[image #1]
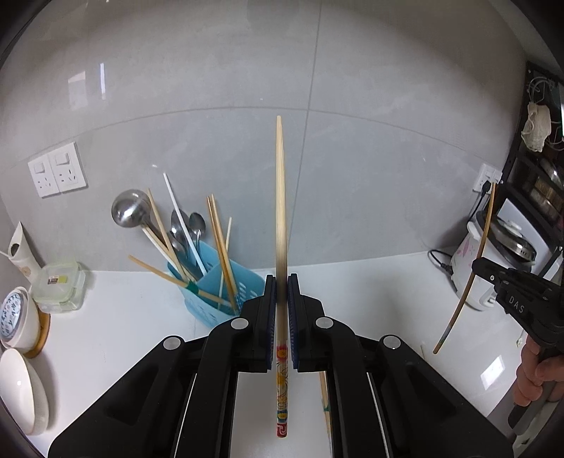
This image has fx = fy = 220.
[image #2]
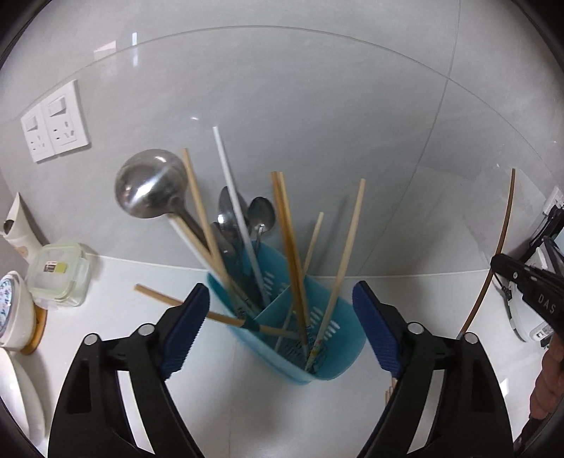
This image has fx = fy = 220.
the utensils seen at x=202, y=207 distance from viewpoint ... 172 mm.
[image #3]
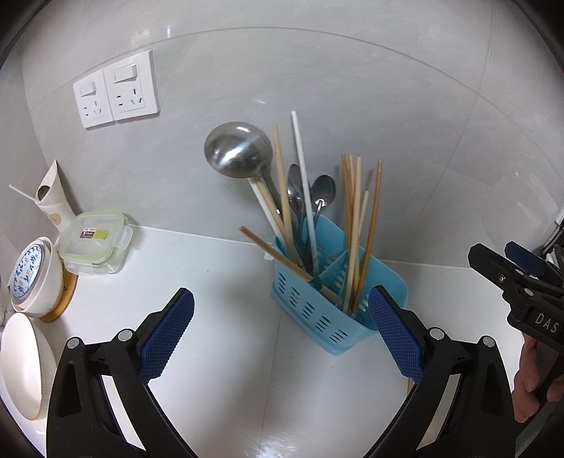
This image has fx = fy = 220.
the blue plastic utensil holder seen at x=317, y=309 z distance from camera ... 233 mm.
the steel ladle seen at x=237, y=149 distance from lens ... 179 mm.
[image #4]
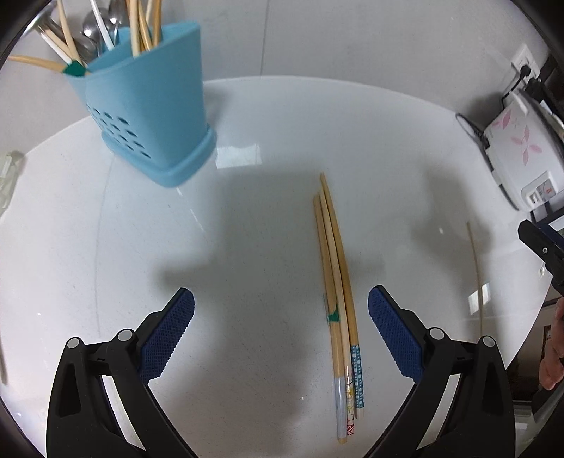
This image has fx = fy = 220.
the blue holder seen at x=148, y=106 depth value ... 103 mm.
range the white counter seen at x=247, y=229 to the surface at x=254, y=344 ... 97 mm.
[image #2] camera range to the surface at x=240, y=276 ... 231 mm.
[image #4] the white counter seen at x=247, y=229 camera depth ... 185 mm.
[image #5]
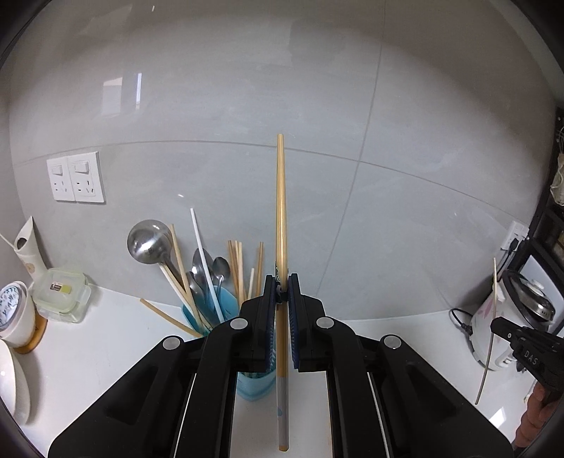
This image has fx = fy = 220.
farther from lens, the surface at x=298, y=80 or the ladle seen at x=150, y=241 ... The ladle seen at x=150, y=241.
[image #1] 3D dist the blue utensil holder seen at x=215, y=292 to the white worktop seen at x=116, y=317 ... 260 mm.
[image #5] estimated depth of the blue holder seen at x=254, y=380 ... 219 mm.
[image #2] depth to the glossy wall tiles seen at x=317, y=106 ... 165 mm.
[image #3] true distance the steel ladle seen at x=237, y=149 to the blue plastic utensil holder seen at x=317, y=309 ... 188 mm.
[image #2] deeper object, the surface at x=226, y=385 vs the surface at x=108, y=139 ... The surface at x=226, y=385.
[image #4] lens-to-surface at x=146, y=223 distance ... 175 mm.
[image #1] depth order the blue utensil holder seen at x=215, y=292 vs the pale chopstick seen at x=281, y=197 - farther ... The blue utensil holder.
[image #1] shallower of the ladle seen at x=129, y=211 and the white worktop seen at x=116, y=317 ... The ladle.
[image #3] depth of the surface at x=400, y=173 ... 247 mm.
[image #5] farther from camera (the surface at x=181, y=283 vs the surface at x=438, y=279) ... The surface at x=438, y=279.
